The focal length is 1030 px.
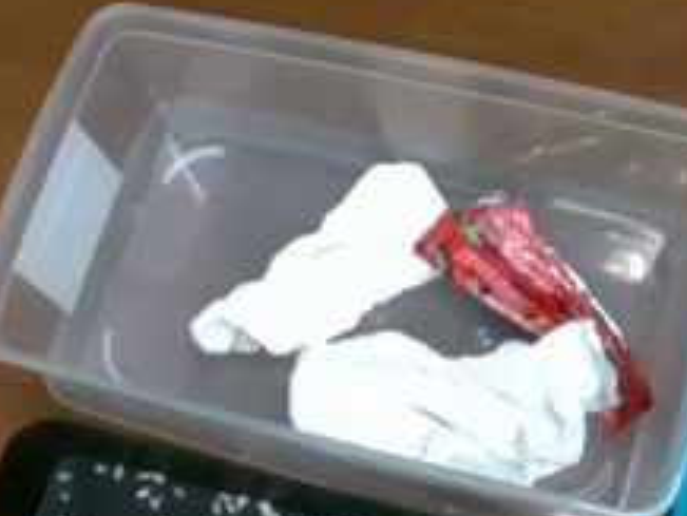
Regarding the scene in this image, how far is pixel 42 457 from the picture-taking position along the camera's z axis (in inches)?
20.70

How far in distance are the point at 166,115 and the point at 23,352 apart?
0.587 ft

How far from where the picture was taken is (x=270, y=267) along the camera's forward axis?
1.829 ft

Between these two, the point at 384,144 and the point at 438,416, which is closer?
the point at 438,416

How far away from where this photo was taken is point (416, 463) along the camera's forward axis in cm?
42.8

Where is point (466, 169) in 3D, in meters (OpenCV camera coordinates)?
(0.066, -0.045, 0.553)

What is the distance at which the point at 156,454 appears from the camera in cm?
52.2

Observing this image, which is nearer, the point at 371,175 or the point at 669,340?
the point at 669,340

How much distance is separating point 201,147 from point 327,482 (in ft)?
0.680

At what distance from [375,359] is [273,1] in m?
0.245

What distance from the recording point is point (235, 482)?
514 mm

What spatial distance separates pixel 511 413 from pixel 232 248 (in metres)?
0.182

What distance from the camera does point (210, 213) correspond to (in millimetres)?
576

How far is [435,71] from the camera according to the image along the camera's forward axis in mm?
484

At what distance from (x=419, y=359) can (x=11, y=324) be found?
19.3cm

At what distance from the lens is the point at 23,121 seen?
2.044ft

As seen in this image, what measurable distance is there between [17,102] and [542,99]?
12.67 inches

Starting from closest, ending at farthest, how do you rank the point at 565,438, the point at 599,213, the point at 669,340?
the point at 565,438 < the point at 669,340 < the point at 599,213

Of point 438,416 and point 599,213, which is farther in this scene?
point 599,213

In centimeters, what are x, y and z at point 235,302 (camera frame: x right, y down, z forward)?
(-5.2, 2.3, 51.1)

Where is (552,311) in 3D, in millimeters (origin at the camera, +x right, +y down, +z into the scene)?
(104, 27, 508)

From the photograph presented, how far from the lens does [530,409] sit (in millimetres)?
475

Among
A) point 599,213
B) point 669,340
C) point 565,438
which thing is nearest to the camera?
point 565,438
